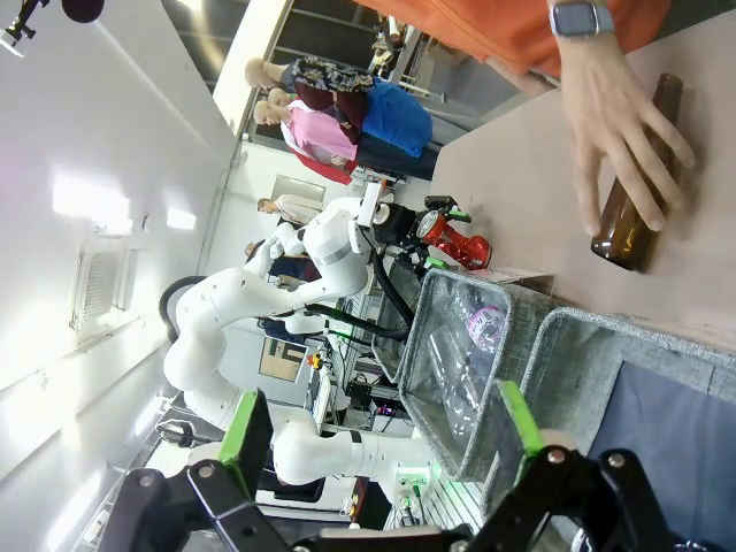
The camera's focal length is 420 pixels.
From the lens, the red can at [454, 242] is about 665 mm away.
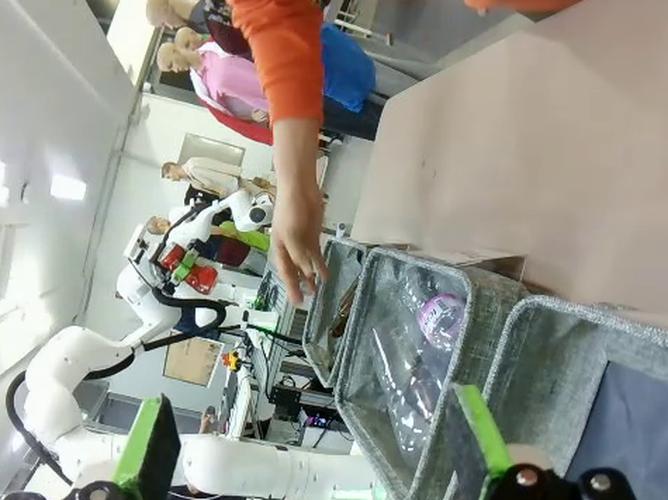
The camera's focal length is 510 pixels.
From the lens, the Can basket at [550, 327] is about 360 mm away.
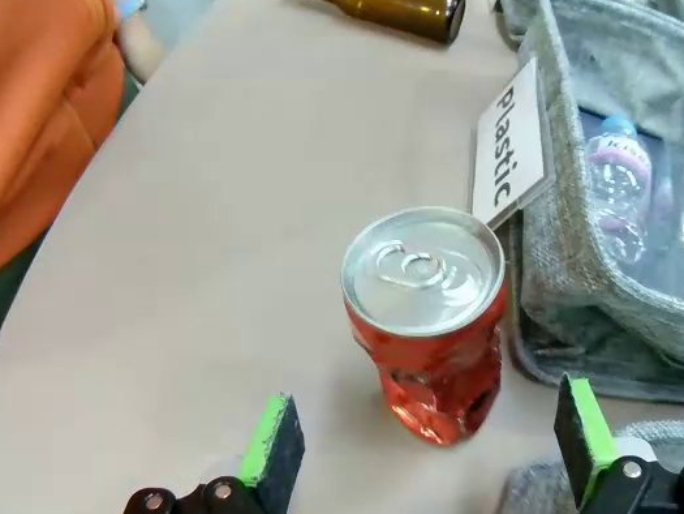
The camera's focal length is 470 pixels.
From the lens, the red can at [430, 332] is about 132 mm away.
